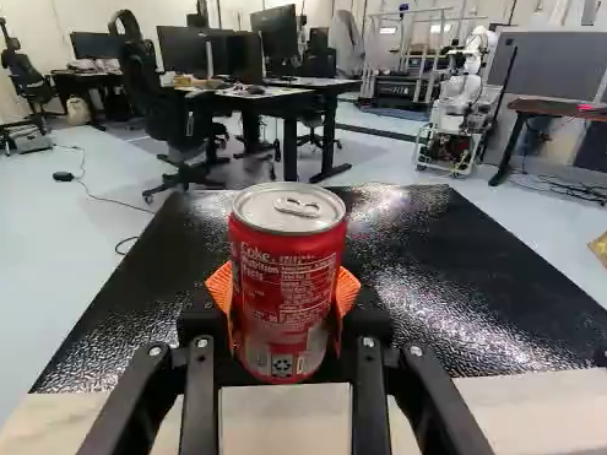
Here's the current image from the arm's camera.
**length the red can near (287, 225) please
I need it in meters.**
0.112

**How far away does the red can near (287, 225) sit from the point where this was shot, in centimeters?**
12.8

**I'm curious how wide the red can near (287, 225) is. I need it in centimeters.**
5.0

